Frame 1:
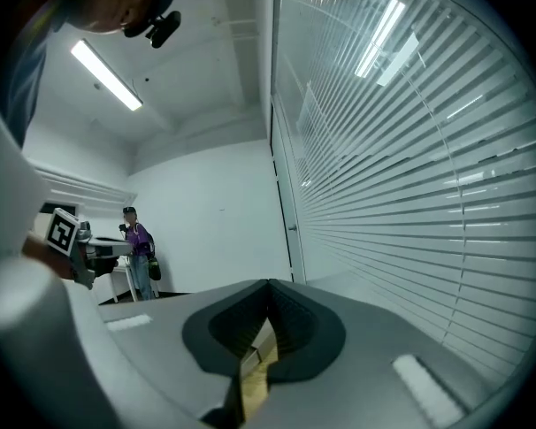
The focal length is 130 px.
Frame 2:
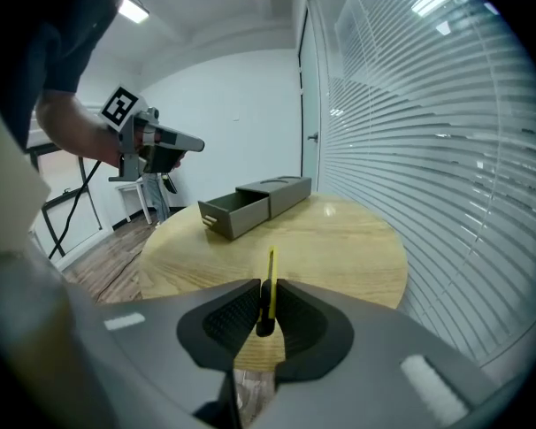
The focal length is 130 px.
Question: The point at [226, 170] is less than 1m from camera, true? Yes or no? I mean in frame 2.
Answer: no

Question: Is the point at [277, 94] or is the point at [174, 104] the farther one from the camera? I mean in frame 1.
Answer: point at [174, 104]

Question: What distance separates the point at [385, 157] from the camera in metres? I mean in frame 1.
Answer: 0.21

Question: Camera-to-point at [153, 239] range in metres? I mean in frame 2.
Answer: 0.23

